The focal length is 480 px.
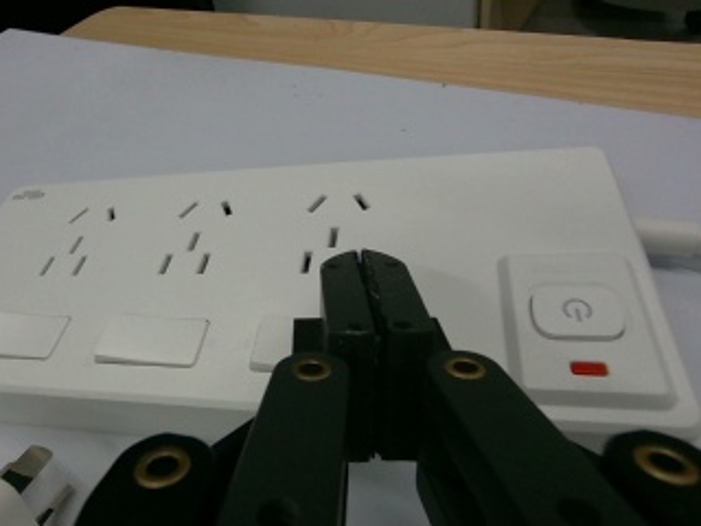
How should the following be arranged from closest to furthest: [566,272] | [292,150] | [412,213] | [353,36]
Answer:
[566,272]
[412,213]
[292,150]
[353,36]

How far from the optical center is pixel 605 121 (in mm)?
187

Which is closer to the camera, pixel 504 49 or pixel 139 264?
pixel 139 264

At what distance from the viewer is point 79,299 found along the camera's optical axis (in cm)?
13.5

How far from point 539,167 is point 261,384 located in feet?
0.325

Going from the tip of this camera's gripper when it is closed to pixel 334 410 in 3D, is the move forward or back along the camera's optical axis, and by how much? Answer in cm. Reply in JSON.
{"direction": "back", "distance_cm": 5.1}

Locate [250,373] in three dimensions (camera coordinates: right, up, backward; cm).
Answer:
(-2.3, -2.6, -11.0)

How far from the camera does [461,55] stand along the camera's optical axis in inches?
11.02

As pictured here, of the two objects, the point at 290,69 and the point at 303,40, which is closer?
the point at 290,69

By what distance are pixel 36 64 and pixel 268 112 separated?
22.9cm

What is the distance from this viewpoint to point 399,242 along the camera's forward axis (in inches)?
5.11

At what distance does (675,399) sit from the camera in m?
0.093

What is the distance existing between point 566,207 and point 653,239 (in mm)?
30

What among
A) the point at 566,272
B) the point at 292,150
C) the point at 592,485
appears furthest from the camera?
the point at 292,150

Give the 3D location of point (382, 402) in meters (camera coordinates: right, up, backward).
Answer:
(0.005, -0.023, -0.078)

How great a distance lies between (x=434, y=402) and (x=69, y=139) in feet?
0.867

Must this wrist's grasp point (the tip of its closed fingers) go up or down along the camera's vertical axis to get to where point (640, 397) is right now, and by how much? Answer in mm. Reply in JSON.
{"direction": "down", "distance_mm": 19}

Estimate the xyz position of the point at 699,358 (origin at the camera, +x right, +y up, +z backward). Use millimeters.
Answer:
(86, -24, -123)

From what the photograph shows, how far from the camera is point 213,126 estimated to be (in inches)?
9.21

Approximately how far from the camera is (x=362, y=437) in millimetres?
77

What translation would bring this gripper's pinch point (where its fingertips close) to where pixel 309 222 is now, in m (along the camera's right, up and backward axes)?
(-0.013, 0.018, -0.027)

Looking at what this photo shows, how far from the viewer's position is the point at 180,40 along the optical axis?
36.8 centimetres

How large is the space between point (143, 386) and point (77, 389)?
18 millimetres

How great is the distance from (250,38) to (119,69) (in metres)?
0.098

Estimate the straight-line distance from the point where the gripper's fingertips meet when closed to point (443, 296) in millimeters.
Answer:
21

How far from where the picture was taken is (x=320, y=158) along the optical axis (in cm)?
20.1

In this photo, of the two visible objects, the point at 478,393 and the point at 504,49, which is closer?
the point at 478,393
